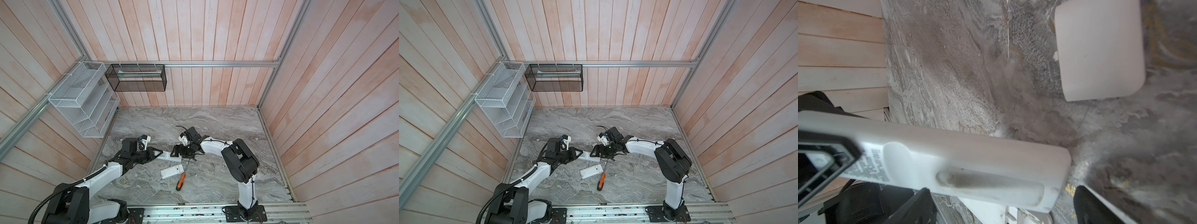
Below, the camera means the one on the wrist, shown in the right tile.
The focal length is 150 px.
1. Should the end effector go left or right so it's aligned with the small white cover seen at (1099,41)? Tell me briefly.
I'm going with right.
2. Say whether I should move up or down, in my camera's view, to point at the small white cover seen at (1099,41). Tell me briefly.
Nudge it up.
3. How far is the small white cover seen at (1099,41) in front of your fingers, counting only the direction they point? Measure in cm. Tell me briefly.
2.1 cm along the approach axis.
